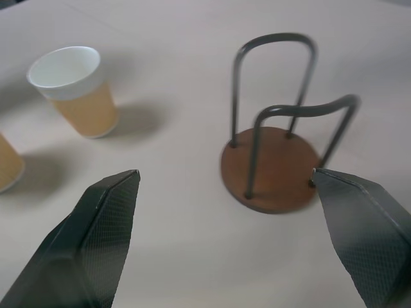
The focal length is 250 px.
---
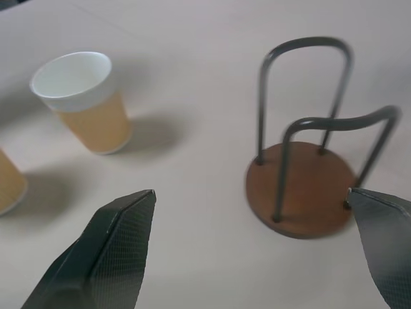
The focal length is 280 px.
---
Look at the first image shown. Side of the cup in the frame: left.
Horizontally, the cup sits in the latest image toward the left.
